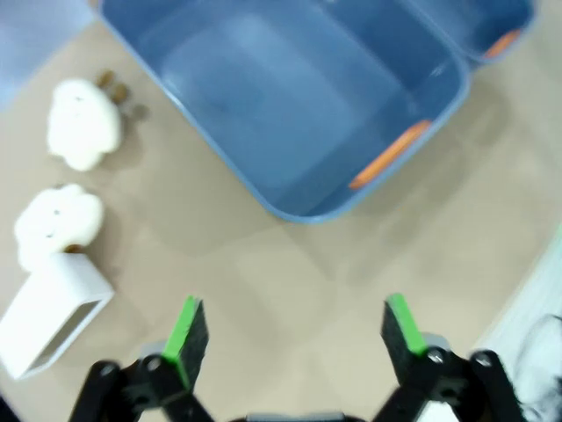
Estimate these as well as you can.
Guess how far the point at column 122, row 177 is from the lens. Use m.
0.281
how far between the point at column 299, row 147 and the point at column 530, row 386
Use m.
0.691
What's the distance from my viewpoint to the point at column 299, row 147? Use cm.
29.0
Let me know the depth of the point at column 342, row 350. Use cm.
28.4
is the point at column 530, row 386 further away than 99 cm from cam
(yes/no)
no
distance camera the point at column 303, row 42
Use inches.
11.8
